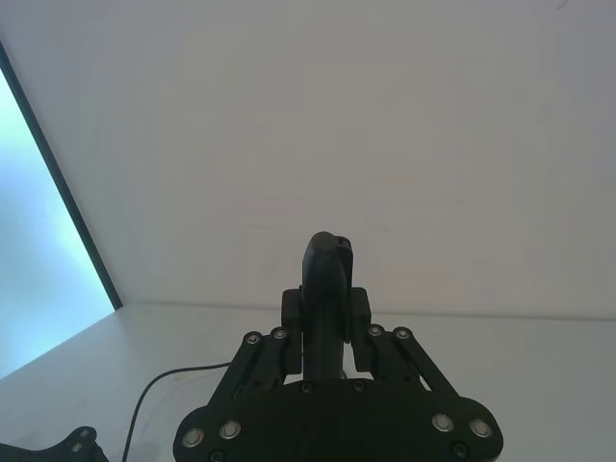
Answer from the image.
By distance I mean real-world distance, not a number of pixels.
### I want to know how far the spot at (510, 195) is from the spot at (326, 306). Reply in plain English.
It comes to 385 mm.

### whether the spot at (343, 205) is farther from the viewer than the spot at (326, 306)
Yes.

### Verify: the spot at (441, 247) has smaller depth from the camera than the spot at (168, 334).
Yes.

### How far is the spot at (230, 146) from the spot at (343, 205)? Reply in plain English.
That's roughly 197 mm.

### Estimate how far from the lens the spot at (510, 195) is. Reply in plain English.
Estimated at 452 mm.

